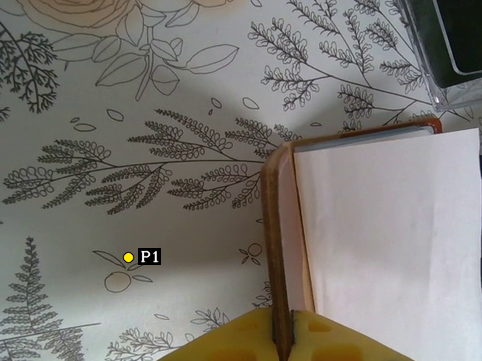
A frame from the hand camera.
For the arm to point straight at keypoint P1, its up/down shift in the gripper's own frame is 0.003 m up.
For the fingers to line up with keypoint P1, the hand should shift 0.055 m to the left.
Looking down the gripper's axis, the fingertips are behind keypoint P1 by 0.030 m.
